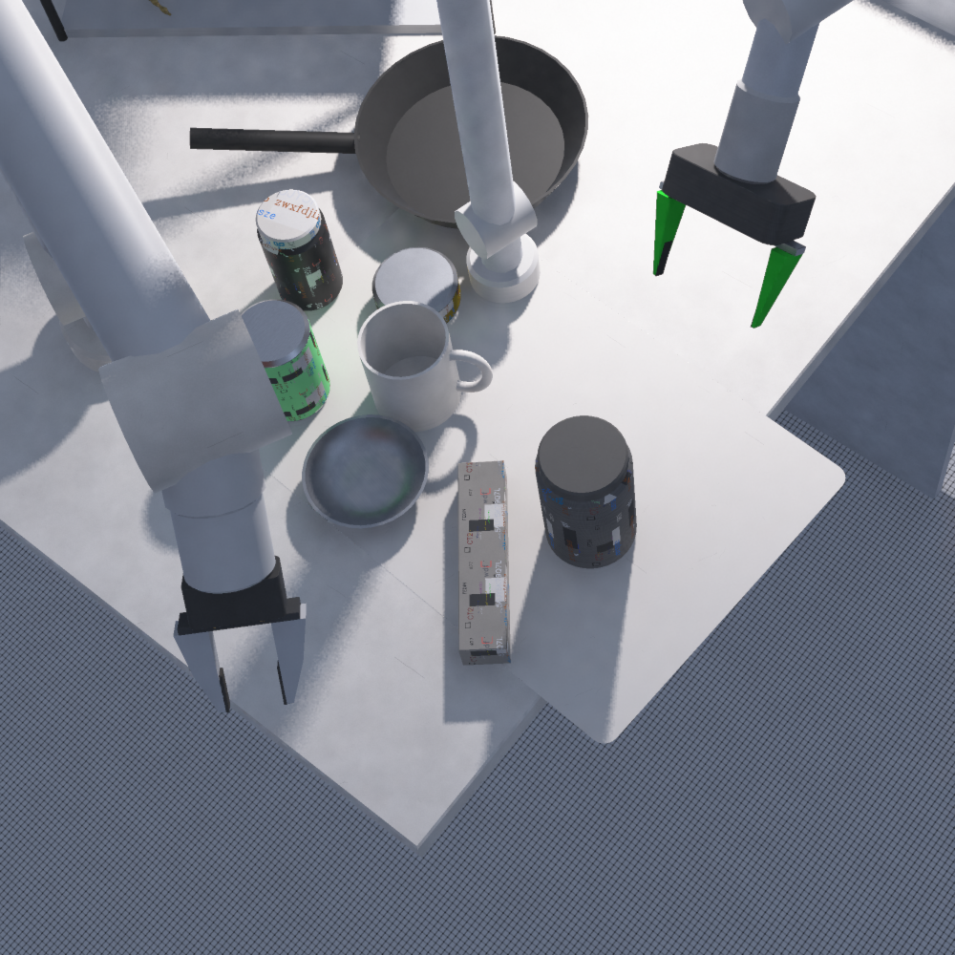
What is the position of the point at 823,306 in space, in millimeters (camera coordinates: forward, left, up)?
(1673, -334, 165)

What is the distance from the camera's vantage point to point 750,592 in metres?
2.57

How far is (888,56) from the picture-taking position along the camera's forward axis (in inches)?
70.96

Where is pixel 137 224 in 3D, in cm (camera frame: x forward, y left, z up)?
(117.4, 23.0, 17.1)

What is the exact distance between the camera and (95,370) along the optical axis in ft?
5.64

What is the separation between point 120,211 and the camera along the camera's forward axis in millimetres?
1171

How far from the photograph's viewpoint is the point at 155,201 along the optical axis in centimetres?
181.9

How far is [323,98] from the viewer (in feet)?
6.10

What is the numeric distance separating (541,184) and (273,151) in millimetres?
277

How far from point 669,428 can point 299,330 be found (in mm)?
357

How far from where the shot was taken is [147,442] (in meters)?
1.13

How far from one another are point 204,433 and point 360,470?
1.678 ft

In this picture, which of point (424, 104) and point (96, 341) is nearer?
point (96, 341)

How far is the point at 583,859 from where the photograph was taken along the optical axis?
241.0 cm

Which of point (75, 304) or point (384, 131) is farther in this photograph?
point (384, 131)

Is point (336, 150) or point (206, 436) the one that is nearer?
point (206, 436)

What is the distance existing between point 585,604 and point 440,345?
0.951 feet

